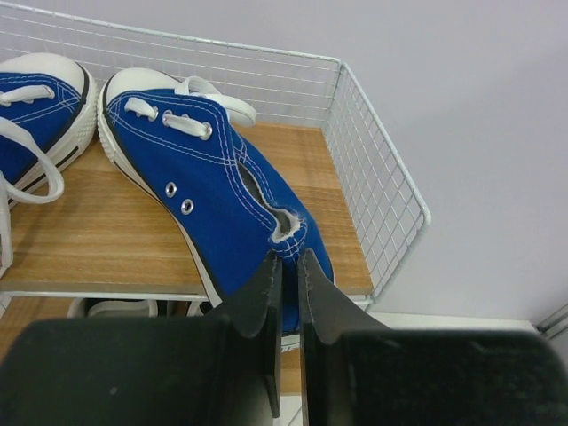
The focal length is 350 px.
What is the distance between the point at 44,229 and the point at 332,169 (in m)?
0.21

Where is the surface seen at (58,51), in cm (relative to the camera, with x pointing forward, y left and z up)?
(30.0, 20.2, 14.2)

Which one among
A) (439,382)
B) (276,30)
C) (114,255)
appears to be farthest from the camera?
(276,30)

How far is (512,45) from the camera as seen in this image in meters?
0.34

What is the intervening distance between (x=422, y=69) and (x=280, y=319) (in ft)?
1.17

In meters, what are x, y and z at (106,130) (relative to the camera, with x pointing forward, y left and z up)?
(0.231, 0.123, 0.056)

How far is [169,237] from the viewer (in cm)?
21.4

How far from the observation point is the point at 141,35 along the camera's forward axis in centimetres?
29.7

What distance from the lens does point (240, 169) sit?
16.7 centimetres

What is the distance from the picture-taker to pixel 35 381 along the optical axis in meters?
0.03

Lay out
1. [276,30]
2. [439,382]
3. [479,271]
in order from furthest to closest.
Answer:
[479,271]
[276,30]
[439,382]

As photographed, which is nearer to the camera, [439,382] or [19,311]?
[439,382]

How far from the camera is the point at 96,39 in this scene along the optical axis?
29.6 centimetres

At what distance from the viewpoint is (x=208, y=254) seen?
162mm

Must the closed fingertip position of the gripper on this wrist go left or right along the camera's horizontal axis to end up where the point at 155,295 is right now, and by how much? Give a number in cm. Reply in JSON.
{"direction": "left", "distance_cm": 7.6}

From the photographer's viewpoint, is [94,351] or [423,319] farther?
[423,319]

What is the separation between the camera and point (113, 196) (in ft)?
0.75

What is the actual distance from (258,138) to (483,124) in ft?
0.90

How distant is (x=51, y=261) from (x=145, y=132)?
0.288 feet

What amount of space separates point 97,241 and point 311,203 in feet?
0.47

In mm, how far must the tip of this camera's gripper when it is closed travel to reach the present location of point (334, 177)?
154

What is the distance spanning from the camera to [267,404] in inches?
2.65

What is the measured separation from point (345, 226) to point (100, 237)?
6.28 inches

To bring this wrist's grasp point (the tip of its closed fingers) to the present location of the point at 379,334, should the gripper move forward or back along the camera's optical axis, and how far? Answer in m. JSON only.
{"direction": "back", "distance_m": 0.117}

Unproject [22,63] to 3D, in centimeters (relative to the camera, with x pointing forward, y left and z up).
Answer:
(24.8, 19.2, 10.8)

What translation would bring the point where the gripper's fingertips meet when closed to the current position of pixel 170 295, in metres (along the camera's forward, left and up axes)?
(0.046, 0.067, -0.027)

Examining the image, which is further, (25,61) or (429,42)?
(429,42)
